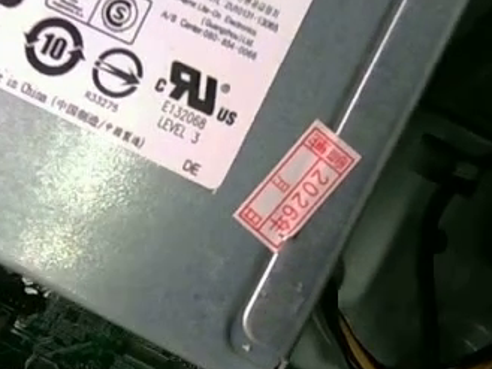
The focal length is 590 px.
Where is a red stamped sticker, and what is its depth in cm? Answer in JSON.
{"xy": [314, 168], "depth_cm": 6.9}
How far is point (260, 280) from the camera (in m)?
0.07
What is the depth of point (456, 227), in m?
0.22
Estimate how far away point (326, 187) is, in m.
0.07
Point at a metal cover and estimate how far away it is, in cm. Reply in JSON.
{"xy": [132, 239], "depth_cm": 7.0}
